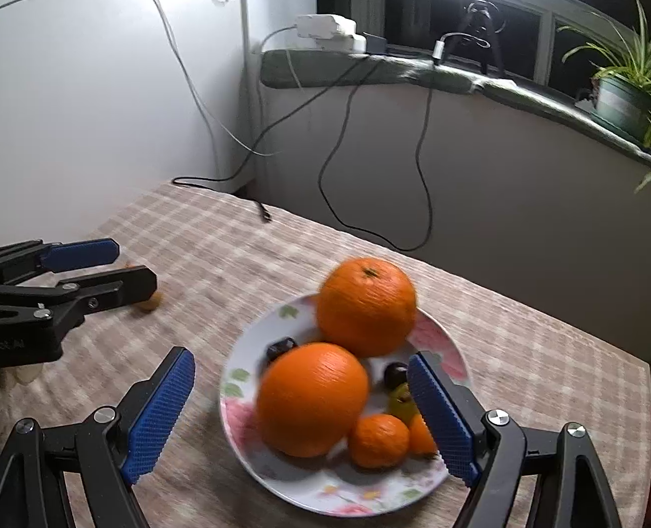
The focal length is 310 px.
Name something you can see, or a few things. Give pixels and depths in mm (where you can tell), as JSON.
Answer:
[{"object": "flowered plate", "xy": [337, 500], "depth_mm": 142}, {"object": "lone mandarin", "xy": [148, 302]}]

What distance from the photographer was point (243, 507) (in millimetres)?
151

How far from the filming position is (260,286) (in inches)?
12.09

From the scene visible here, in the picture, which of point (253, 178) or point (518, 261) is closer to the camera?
point (518, 261)

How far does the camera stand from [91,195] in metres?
0.375

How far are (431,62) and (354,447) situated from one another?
559mm

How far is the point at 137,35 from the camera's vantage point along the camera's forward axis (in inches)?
12.63

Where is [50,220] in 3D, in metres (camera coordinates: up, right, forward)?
(0.067, -0.401, 0.318)

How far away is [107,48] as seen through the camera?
289 millimetres

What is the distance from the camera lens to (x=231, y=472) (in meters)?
0.169

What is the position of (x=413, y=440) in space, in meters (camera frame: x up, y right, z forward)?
(-0.110, 0.058, 0.166)

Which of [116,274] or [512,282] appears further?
[512,282]

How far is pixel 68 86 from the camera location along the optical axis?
10.41 inches

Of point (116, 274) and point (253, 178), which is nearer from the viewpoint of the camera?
point (116, 274)

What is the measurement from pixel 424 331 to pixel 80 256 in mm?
264

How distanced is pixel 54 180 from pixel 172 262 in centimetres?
24.4

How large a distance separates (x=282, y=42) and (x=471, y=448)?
0.719 m

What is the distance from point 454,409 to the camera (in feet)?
0.258
